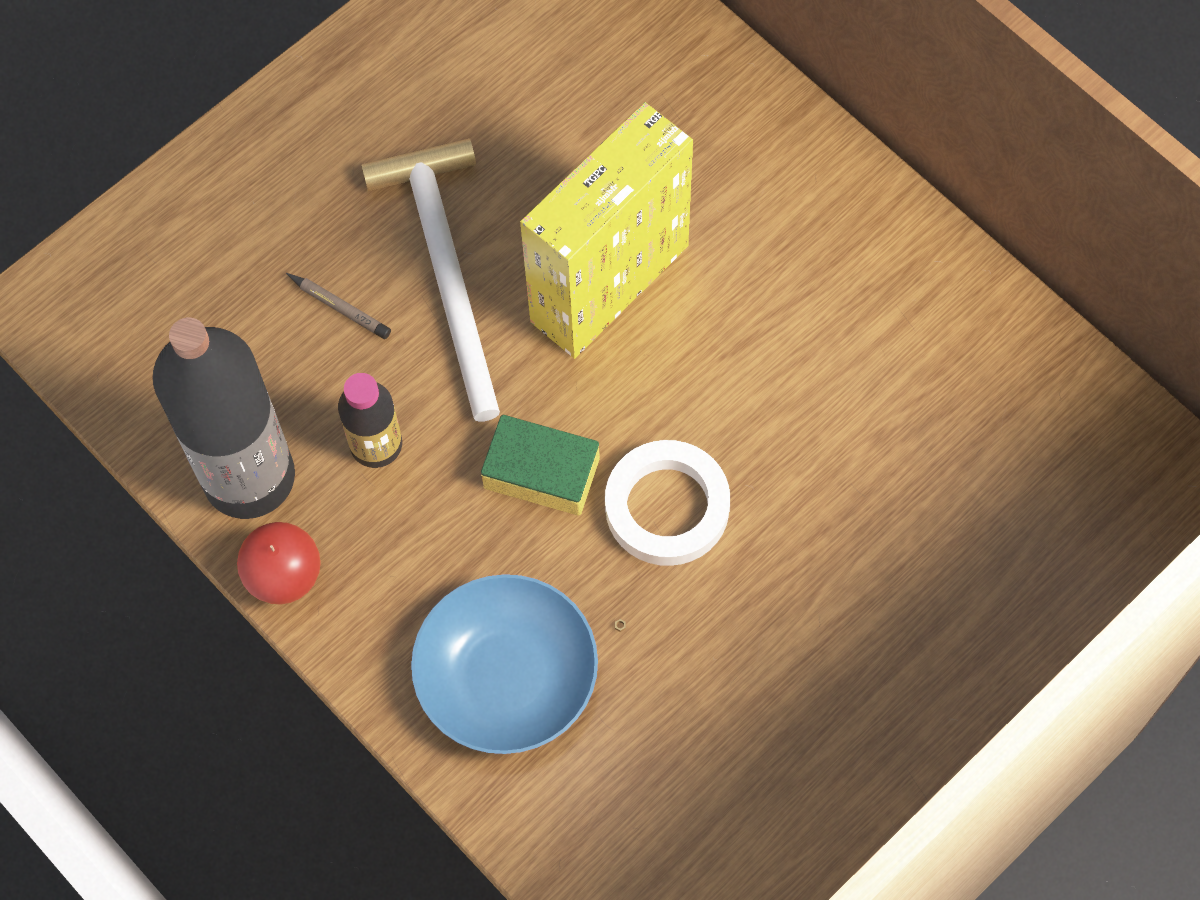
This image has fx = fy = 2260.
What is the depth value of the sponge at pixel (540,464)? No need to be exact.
7 feet
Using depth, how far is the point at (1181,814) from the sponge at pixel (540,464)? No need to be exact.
4 feet
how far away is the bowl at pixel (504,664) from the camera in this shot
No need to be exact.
7 feet
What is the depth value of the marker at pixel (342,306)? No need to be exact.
7 feet
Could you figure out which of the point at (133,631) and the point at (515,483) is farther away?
the point at (133,631)
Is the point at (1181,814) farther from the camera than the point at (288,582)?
yep
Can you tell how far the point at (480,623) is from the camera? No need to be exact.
7 feet
